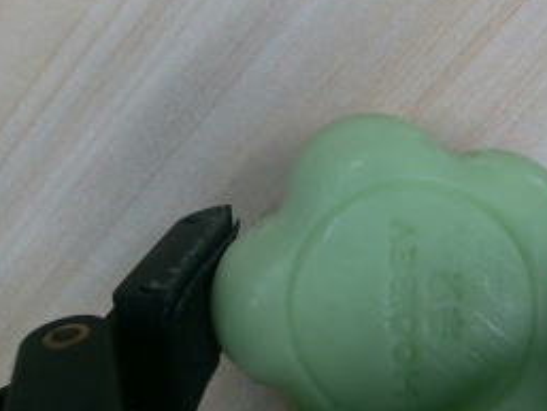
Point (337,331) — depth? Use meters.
I'd estimate 0.071 meters.

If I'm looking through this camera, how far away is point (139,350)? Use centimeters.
Estimated at 7.3 centimeters.

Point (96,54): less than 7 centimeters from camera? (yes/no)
No

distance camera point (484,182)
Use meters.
Depth: 0.069 meters.

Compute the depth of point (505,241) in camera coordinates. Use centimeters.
Somewhere near 6.7 centimeters.

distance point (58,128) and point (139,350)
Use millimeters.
I'd say 72 millimeters.

